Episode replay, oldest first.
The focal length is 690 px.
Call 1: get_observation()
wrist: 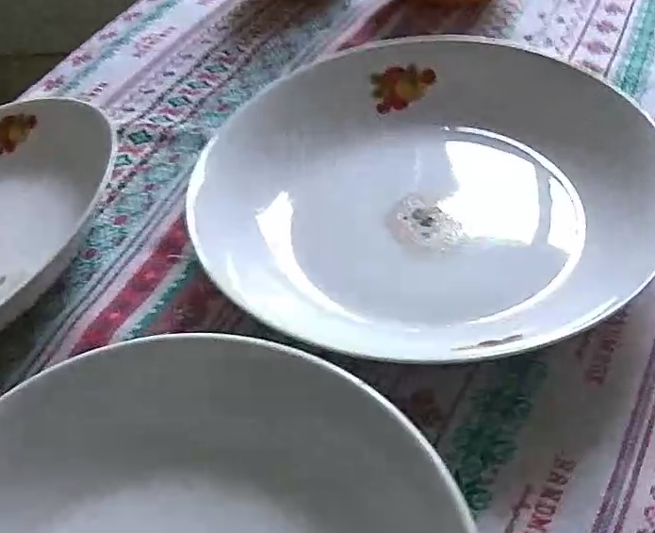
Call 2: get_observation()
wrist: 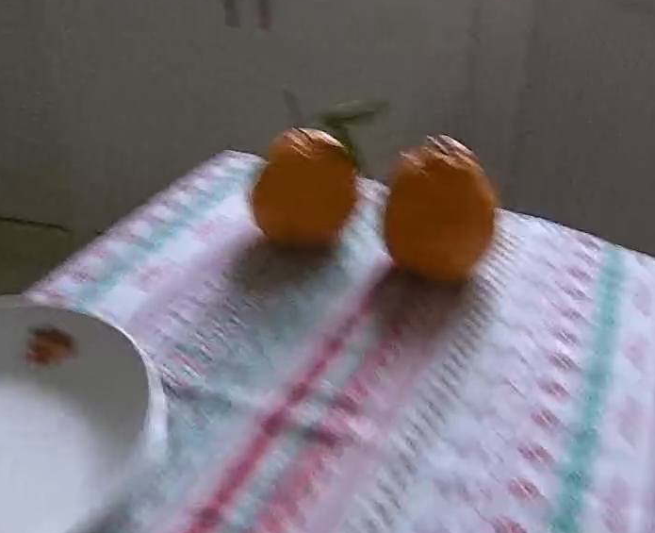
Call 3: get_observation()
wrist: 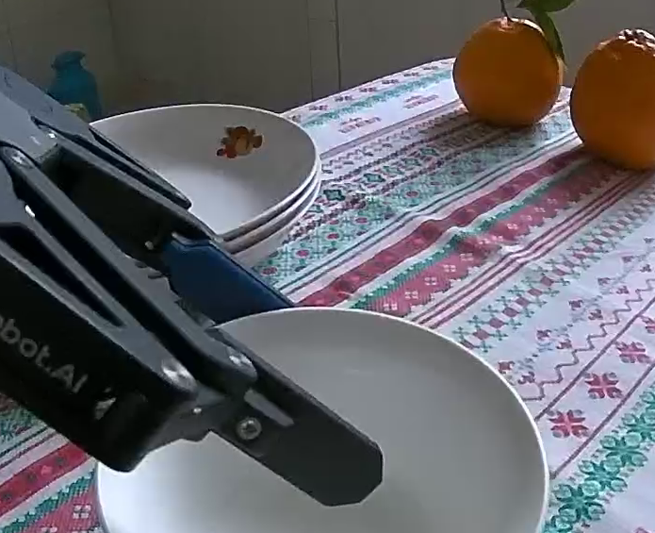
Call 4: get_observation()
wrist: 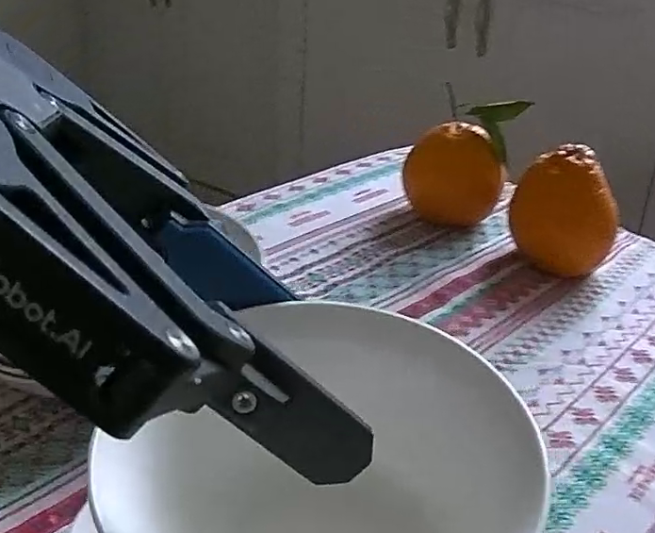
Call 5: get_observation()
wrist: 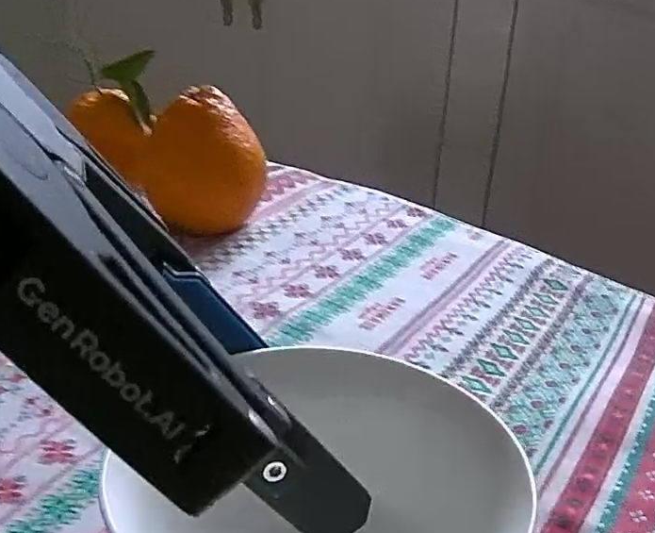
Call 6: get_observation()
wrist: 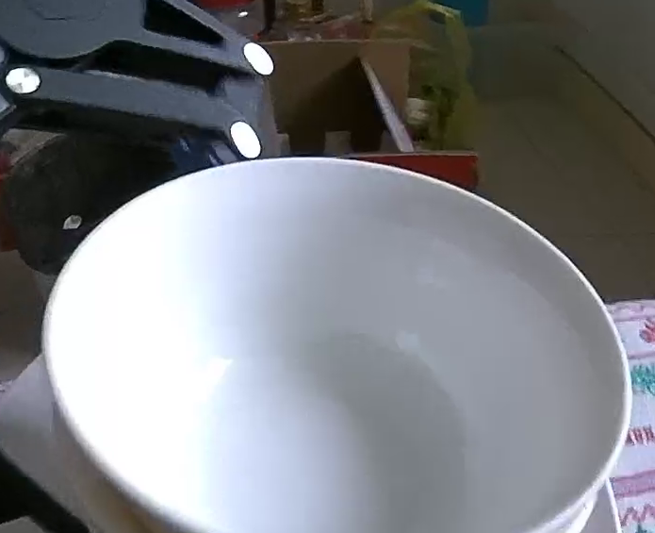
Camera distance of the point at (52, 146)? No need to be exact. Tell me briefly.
Approximately 938 mm.

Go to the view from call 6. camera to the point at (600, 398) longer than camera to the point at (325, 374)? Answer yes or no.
No

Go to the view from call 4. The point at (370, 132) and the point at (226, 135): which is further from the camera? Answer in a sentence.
The point at (226, 135) is deeper.

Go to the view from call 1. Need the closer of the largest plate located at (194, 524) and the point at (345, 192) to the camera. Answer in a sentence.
The largest plate located at (194, 524) is the nearer one.

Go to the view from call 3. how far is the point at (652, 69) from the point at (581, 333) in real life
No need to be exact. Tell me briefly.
Looks like 216 mm.

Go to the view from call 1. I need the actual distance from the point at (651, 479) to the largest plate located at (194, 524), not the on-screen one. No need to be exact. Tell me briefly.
About 140 mm apart.

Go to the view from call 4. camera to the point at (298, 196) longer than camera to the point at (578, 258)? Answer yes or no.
Yes

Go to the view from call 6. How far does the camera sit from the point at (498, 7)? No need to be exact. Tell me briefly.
About 1617 mm.

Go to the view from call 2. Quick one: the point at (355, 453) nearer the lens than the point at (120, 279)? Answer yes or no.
Yes

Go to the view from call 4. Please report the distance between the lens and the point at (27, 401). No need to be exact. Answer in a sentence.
The camera is 339 mm from the point at (27, 401).

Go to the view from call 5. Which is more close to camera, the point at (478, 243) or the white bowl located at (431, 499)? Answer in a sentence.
The white bowl located at (431, 499) is the nearer one.

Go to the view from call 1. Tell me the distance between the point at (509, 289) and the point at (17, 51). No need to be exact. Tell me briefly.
About 1722 mm, straight-line.

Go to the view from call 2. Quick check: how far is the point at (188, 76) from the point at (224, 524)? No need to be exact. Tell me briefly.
~1049 mm

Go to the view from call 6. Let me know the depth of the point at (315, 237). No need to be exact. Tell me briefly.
154 mm.

